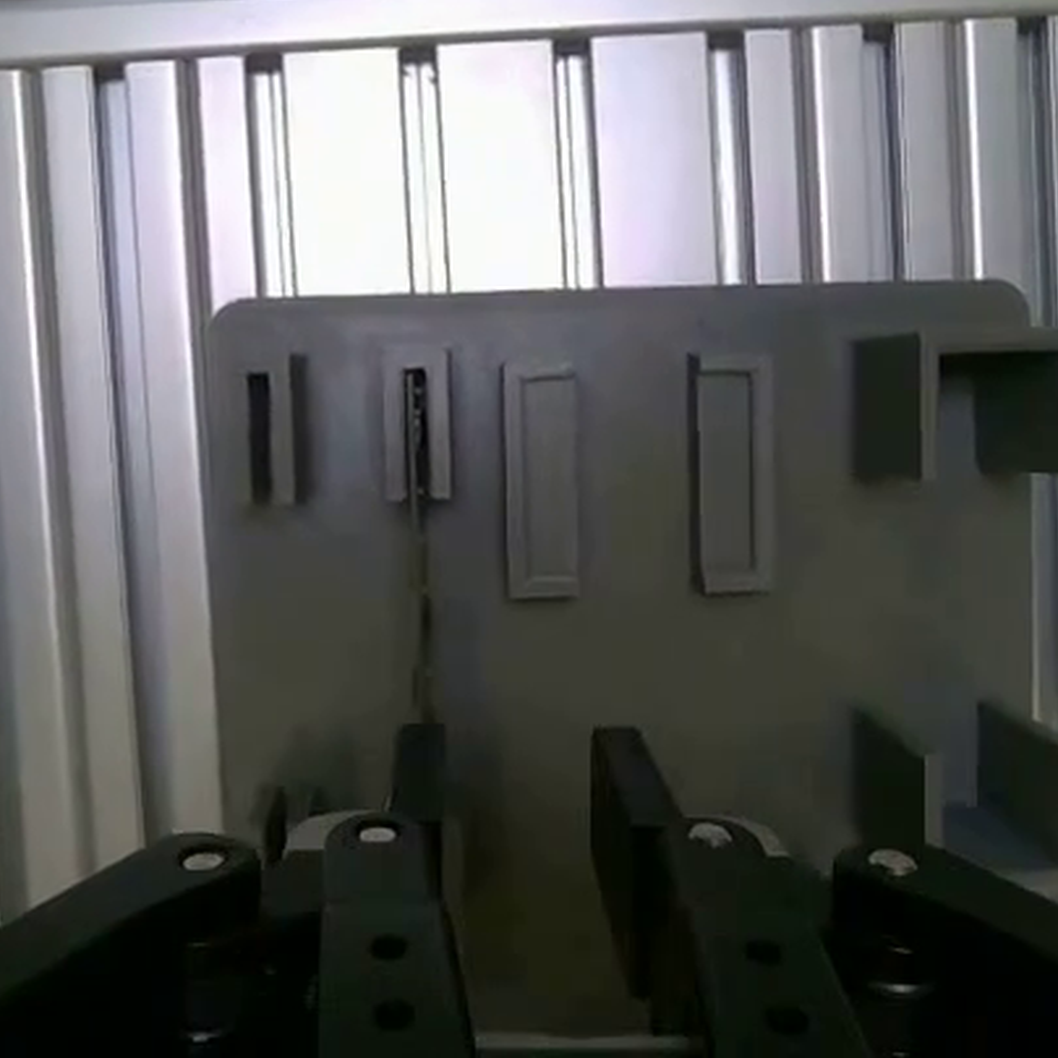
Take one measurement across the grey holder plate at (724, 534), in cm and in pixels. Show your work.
True size ≈ 20.8 cm
Edge pixels: (218, 668), (1030, 649)
Size in the image = √((1030 - 218)² + (668 - 649)²) = 812 px
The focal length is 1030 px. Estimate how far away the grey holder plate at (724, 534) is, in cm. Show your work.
Distance from the camera = focal length × true size / size in the image = 1030 × 20.8 / 812 = 26.4 cm
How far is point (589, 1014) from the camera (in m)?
0.26
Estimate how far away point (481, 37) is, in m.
0.26
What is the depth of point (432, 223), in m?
0.27
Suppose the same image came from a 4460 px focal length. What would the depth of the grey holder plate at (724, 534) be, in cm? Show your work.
Distance from the camera = focal length × true size / size in the image = 4460 × 20.8 / 812 = 114.2 cm
